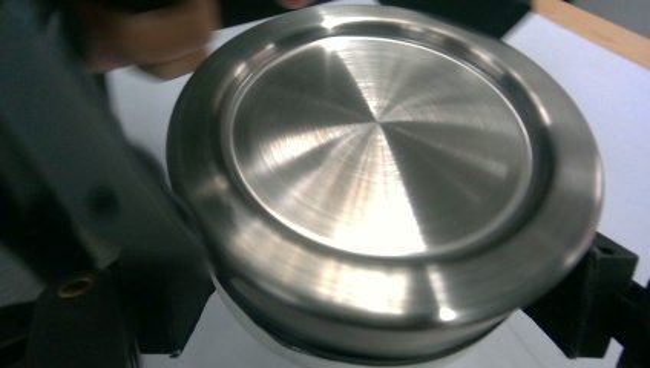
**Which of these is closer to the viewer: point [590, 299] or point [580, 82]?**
Point [590, 299].

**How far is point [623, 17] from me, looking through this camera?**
1493 mm.

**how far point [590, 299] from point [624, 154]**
277 mm.

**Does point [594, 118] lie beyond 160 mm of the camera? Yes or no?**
Yes.

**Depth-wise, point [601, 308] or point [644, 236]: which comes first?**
Point [601, 308].

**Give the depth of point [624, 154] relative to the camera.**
270 mm.

